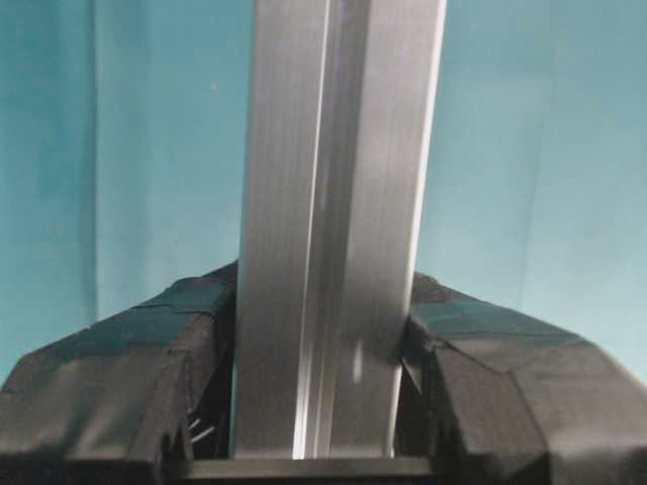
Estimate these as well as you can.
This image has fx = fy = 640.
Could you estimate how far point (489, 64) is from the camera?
480 millimeters
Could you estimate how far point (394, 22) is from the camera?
102 millimeters
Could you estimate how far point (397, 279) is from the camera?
110 millimeters
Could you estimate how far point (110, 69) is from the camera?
477 millimeters
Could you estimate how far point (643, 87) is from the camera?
482 millimeters
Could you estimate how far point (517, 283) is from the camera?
515 millimeters
